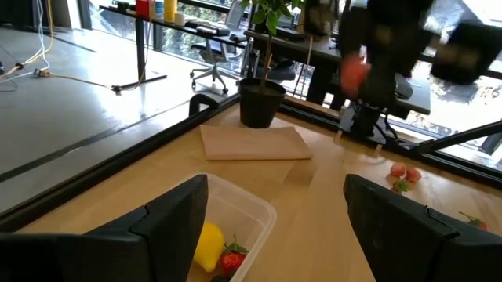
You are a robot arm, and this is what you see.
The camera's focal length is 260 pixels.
Query: Guess how far the flat brown board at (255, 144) is from the lens. Measure in m.
Result: I'd estimate 0.549 metres.
Query: is it lined up with the flat brown board within 0.05 metres or not
Result: no
